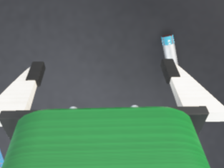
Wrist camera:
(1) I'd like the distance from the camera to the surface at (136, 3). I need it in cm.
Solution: around 25.4 centimeters
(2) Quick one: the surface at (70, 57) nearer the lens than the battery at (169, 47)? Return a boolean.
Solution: false
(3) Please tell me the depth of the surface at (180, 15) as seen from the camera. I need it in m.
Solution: around 0.250 meters
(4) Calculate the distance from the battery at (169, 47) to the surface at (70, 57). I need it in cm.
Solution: around 13.9 centimeters
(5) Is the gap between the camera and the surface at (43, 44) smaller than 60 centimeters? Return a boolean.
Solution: true
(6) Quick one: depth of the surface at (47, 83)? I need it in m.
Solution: around 0.324 meters
